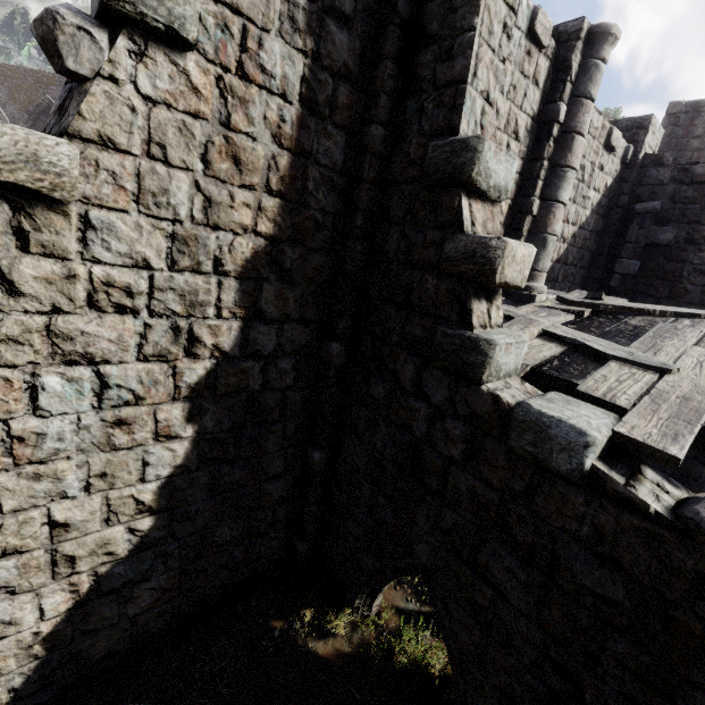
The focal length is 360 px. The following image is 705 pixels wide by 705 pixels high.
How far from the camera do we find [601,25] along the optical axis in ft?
21.0

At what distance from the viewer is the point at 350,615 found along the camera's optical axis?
542 centimetres

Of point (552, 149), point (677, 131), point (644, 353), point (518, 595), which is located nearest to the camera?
point (518, 595)

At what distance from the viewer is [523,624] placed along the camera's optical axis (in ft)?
11.1

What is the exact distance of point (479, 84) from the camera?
12.6 ft

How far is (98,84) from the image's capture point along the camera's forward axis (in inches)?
111

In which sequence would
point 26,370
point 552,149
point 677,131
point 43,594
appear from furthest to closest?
1. point 677,131
2. point 552,149
3. point 43,594
4. point 26,370

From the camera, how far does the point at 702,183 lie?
9.03m

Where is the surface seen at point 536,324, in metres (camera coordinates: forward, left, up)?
(5.43, -2.74, 0.43)

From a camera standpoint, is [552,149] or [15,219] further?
[552,149]

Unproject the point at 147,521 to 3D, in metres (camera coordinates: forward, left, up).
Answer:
(4.22, 2.39, -1.96)

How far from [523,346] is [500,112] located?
178 inches

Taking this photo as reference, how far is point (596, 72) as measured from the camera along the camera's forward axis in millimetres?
6616

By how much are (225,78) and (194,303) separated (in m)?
2.14

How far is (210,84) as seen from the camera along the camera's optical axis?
3.29m

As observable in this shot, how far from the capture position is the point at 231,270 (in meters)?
3.94

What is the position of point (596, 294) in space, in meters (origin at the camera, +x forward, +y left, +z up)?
(6.71, -4.49, 1.07)

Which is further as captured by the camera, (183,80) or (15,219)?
(183,80)

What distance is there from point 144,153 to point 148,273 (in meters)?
1.03

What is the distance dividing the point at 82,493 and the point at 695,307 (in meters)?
12.9

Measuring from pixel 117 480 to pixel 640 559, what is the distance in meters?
4.77

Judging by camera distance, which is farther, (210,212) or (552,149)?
(552,149)

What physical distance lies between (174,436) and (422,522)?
301cm
